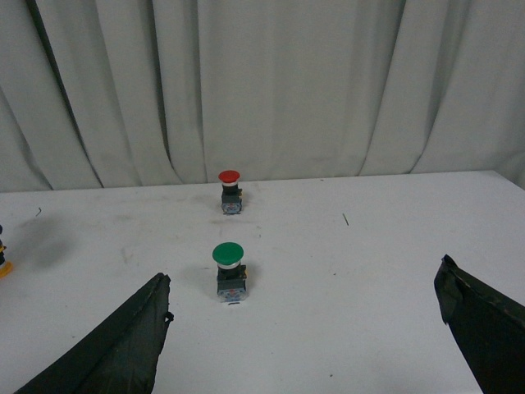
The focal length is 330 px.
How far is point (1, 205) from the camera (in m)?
0.66
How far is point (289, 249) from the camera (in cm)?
51.9
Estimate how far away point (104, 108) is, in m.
0.60
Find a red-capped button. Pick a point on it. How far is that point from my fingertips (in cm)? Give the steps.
Where the fingertips would meet: at (288, 274), depth ≈ 10.0 cm
Red-capped button: at (230, 176), depth ≈ 58.0 cm
Forward = object depth − fingertip depth = 58.0 − 10.0 = 48.0 cm
Right of the fingertips ≈ -6.5 cm
Down from the fingertips ≈ -6.7 cm
Total distance = √(forward² + right² + down²) = √(48.0² + (-6.5)² + (-6.7)²) = 48.9 cm
